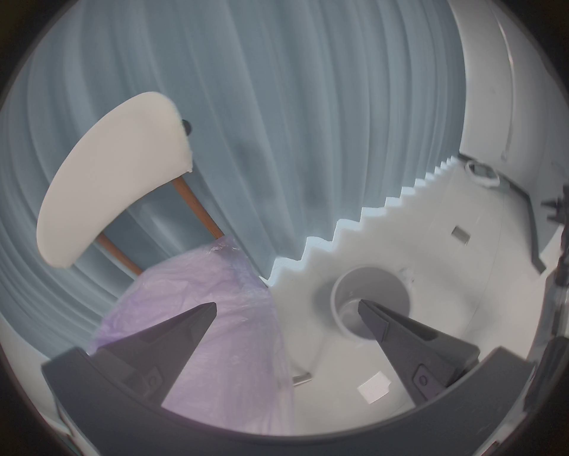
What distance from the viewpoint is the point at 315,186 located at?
25.07 inches

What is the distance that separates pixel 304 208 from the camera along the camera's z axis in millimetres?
686

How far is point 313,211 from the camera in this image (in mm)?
723

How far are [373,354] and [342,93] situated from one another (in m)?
1.005

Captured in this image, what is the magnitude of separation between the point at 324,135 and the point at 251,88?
28.3 cm

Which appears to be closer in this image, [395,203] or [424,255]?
[424,255]

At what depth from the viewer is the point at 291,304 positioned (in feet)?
2.077

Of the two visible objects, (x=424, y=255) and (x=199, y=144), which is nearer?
(x=199, y=144)

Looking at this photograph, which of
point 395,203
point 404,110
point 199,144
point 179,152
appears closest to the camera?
point 179,152

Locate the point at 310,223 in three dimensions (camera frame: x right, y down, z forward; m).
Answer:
(0.134, -0.026, 0.770)

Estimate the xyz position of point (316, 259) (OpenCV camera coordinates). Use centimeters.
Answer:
(16.8, 15.7, 77.0)

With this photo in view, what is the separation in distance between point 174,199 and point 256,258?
1.227 ft

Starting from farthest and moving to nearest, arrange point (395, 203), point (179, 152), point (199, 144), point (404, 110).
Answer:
point (395, 203)
point (404, 110)
point (199, 144)
point (179, 152)

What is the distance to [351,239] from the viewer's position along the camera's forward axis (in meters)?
0.827

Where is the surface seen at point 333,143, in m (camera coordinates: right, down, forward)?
(0.192, -0.330, 0.533)

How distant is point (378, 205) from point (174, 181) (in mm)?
1073

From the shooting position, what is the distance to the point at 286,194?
551mm

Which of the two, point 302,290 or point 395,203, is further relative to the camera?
point 395,203

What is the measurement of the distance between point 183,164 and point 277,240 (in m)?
0.531

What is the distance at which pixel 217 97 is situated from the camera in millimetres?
316

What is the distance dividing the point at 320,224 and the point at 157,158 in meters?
0.688

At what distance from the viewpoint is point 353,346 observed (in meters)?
0.477

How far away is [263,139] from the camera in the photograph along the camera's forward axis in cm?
40.2
